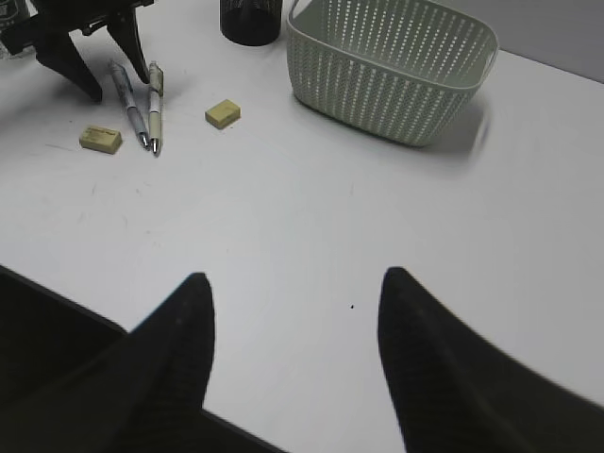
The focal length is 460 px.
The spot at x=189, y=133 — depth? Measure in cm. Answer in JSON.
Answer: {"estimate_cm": 47.2}
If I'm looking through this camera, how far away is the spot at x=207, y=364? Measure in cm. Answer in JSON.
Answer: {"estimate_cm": 11.1}
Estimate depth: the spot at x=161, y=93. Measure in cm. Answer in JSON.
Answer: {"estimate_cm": 50.1}
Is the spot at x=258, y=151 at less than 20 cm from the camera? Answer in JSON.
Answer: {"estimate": false}
